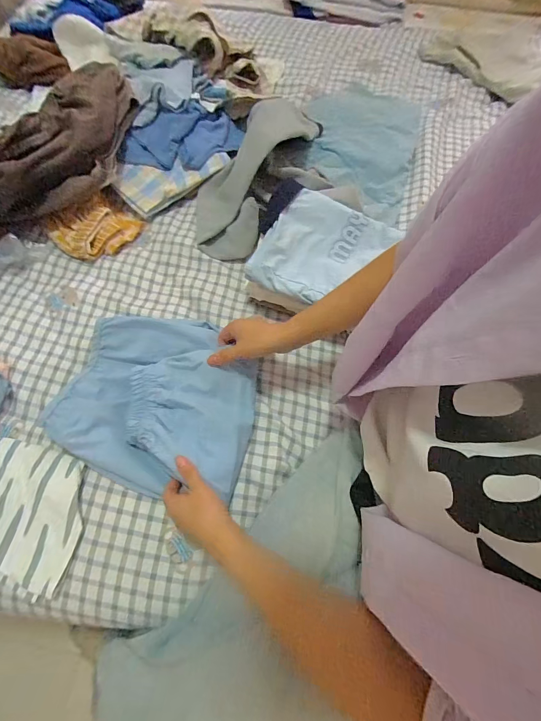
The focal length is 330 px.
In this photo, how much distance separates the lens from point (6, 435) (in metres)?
0.44

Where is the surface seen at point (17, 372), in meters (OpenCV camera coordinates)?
(-0.362, 0.017, 0.476)

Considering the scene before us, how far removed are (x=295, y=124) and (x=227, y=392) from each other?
0.54 meters

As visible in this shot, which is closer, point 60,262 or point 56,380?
point 56,380

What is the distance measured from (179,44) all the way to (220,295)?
519 millimetres

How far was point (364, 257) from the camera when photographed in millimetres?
500

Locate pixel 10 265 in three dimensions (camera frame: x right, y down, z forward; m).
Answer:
(-0.434, -0.158, 0.555)

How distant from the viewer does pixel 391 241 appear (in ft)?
1.65

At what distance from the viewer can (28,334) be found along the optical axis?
50.4cm

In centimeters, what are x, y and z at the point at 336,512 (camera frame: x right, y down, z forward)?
(6.7, 15.4, 33.9)

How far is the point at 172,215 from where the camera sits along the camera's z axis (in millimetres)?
602

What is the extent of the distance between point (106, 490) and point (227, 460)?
0.509ft

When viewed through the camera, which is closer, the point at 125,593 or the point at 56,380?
the point at 125,593

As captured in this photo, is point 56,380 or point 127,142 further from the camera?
point 127,142

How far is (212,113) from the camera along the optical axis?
2.043 ft

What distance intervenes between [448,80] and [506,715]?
1055mm

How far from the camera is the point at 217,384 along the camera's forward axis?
0.44 m

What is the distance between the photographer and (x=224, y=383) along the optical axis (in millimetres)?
437

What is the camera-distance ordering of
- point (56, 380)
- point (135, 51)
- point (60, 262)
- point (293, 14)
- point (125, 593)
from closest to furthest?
1. point (125, 593)
2. point (56, 380)
3. point (60, 262)
4. point (135, 51)
5. point (293, 14)

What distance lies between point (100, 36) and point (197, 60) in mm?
238

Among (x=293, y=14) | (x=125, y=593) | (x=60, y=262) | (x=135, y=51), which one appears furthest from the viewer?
(x=293, y=14)

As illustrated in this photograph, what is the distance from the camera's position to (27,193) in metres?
0.53

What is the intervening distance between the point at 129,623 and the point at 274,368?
1.152ft
